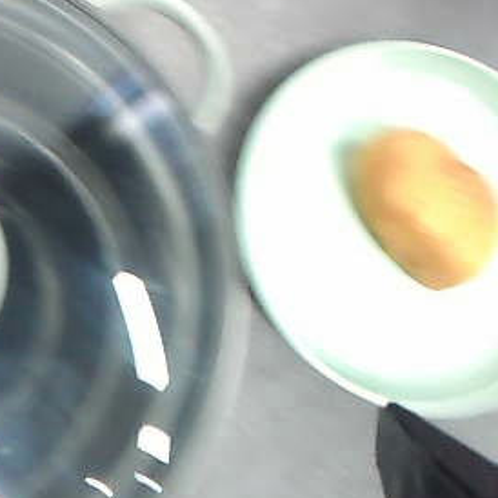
If the robot picked up the plate at 302,253, would it need to carry it left or right to reach the potato at 424,206? right
Is the potato at 424,206 small enough across to fit between gripper fingers set to 4 inches? (Y/N) Y
